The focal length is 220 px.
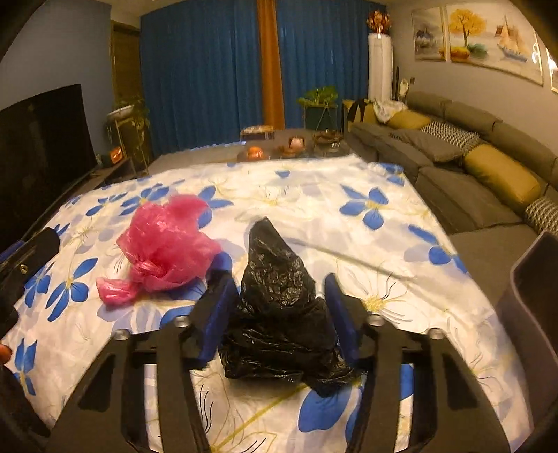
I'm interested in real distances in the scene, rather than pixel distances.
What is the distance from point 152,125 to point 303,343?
3.432m

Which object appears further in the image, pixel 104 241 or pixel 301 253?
pixel 104 241

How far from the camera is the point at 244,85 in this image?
2405mm

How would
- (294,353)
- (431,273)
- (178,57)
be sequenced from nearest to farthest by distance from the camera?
(294,353) < (431,273) < (178,57)

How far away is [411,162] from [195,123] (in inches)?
106.51

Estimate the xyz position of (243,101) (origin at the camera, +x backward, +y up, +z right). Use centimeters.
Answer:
(-253.5, 171.1, -46.0)

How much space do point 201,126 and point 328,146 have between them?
2.594 m

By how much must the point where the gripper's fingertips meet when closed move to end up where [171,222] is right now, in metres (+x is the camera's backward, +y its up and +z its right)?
(-0.035, 0.041, -0.089)

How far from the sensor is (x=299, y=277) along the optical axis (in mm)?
115

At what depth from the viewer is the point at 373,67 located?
212.0 cm

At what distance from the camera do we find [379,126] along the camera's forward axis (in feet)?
6.119

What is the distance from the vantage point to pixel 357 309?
0.084 metres

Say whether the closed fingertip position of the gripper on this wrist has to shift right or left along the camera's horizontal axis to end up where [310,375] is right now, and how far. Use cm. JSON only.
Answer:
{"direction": "right", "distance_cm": 2.0}

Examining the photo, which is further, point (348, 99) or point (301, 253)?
point (348, 99)

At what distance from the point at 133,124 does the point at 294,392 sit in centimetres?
232.6

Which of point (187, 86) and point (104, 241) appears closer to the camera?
point (104, 241)

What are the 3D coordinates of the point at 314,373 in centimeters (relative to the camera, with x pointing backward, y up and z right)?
(-11.3, -9.3, 2.4)

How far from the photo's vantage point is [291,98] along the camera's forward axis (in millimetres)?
2552

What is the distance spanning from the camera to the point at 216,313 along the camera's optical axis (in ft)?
0.270

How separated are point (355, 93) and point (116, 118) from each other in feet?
9.830

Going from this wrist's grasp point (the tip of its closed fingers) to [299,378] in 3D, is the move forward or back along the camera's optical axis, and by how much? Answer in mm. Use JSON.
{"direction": "back", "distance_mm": 29}

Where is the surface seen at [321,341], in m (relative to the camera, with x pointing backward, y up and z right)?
(-0.113, -0.067, 0.026)

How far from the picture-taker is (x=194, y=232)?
0.585 feet

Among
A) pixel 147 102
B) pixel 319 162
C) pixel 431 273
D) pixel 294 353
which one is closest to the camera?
pixel 294 353

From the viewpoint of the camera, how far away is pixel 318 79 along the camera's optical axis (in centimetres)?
239.1

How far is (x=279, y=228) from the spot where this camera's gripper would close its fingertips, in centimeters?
12.3

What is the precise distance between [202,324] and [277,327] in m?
0.050
